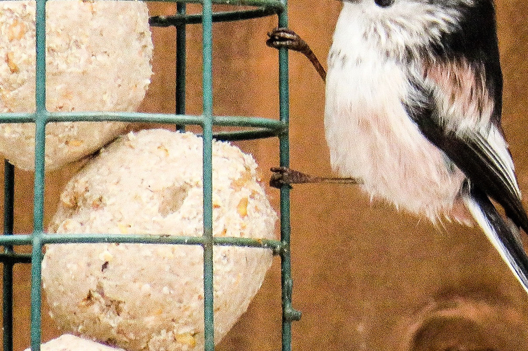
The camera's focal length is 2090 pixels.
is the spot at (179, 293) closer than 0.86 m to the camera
yes
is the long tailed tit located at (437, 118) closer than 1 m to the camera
yes
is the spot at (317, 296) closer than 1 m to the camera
yes
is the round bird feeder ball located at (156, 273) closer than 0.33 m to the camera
no
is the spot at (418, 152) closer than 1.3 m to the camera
yes
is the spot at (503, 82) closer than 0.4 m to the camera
no
